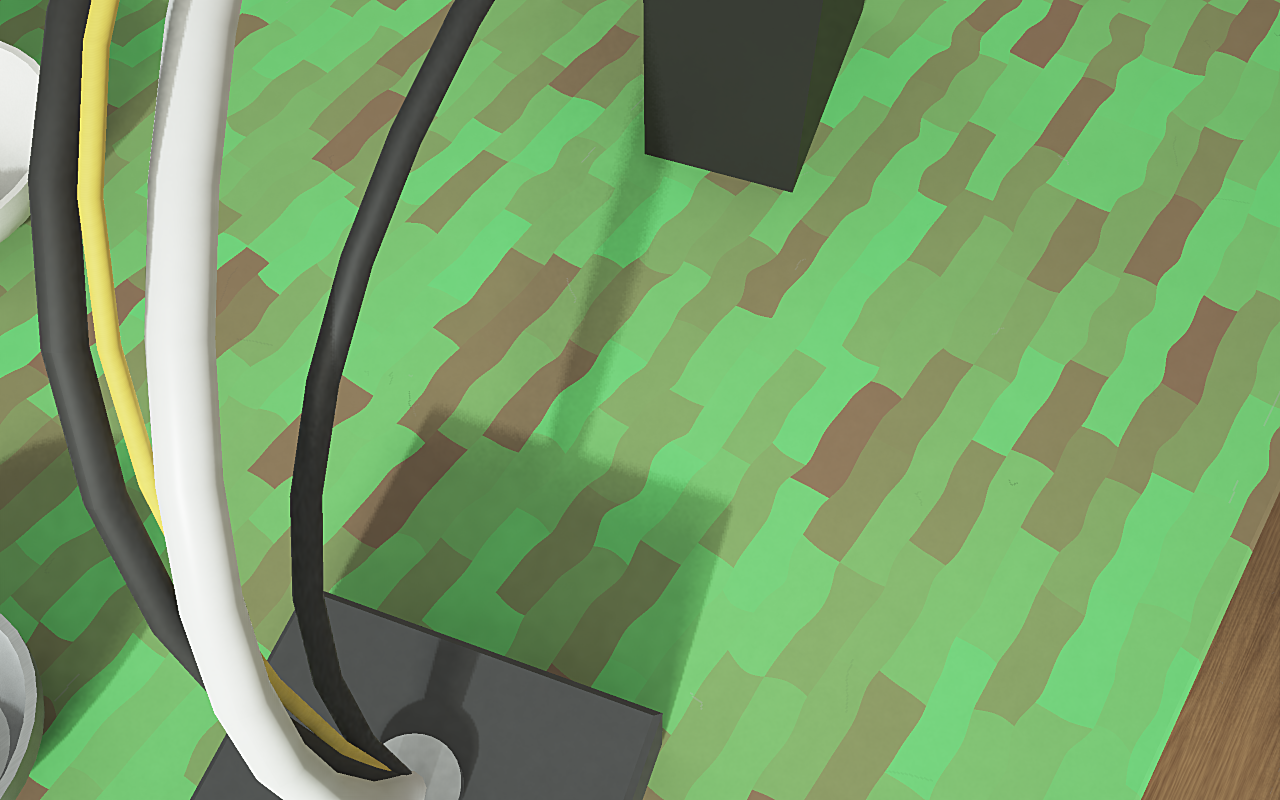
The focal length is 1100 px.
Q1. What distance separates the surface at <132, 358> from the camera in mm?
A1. 407 millimeters.

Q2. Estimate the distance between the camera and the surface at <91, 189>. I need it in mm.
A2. 158 millimeters.

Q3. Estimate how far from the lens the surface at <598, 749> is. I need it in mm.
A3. 294 millimeters.

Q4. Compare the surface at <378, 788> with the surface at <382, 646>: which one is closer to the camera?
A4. The surface at <378, 788>.

